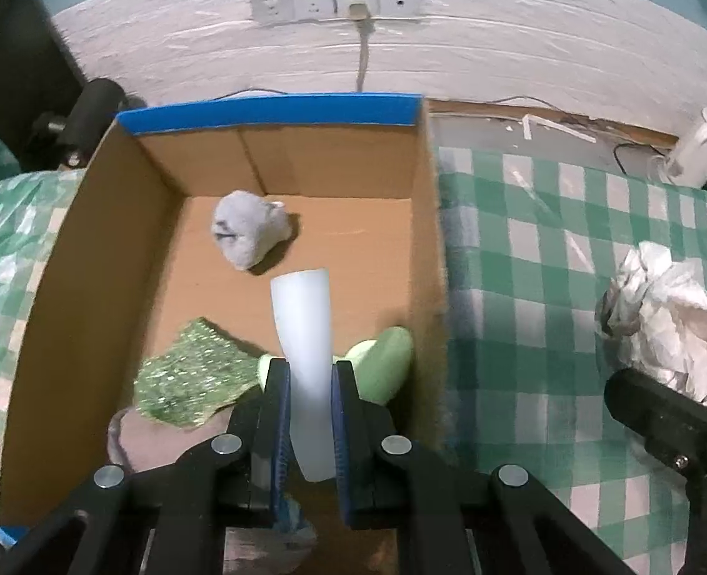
How far is the white foam tube seen at (303, 344) to the pale green sponge seen at (384, 363)? Measure in cm. No need to be exact. Answer in JSON.

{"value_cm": 10}

distance camera the crumpled grey cloth seen at (250, 228)
Measure in cm. No need to be exact. Answer in JSON.

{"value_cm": 25}

I'd like to know how much farther pixel (554, 145) is than the white foam tube seen at (303, 344) from where the camera is. Measure in cm. No need to be exact. Answer in JSON.

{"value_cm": 70}

I need to know if the open cardboard box seen at (59, 288) is closer than 10 cm to the camera. Answer in JSON.

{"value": false}

Is the pale green sponge seen at (384, 363) at less than 9 cm from the camera? Answer in JSON.

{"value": false}

how far apart the open cardboard box seen at (59, 288) and the crumpled grey cloth seen at (250, 228)
Measure in cm. No need to be exact. Answer in JSON.

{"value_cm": 14}

Which is the closer of the two, pixel (7, 136) or pixel (172, 290)? Answer in JSON.

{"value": "pixel (172, 290)"}

